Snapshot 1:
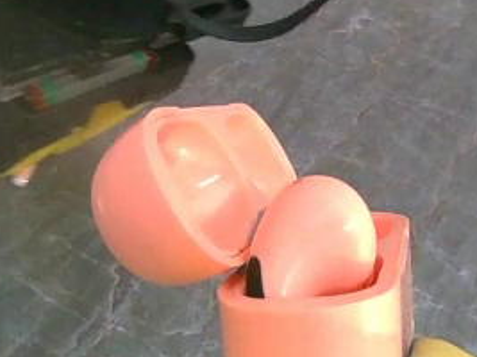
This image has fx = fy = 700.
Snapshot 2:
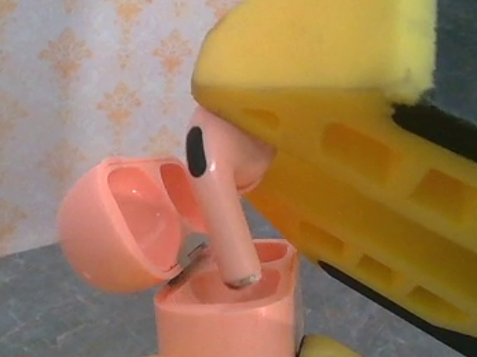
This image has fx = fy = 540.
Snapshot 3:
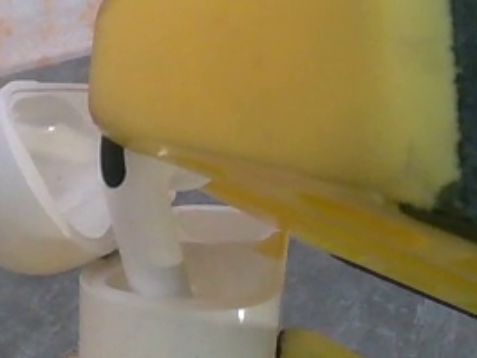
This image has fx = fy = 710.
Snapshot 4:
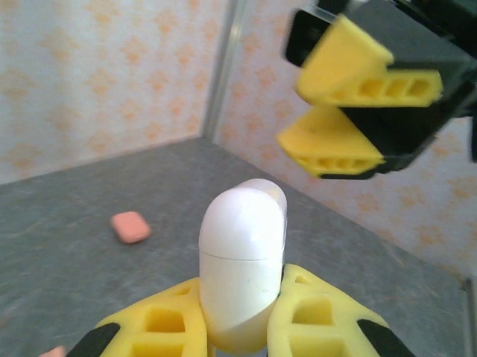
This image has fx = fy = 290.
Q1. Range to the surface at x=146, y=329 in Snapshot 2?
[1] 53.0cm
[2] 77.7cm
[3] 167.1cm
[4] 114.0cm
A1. 1

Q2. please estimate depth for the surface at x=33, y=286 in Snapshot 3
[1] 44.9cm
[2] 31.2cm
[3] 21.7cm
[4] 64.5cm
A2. 1

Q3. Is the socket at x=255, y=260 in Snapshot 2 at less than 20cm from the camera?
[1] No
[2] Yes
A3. 2

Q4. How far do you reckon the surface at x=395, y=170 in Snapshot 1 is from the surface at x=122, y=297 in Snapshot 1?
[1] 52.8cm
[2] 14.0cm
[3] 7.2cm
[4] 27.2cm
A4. 2

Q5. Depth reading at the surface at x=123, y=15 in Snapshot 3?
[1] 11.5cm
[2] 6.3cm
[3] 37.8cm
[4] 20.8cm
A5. 2

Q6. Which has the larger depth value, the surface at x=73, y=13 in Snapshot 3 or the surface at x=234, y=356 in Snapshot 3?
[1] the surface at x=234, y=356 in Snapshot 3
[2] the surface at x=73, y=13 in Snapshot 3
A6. 2

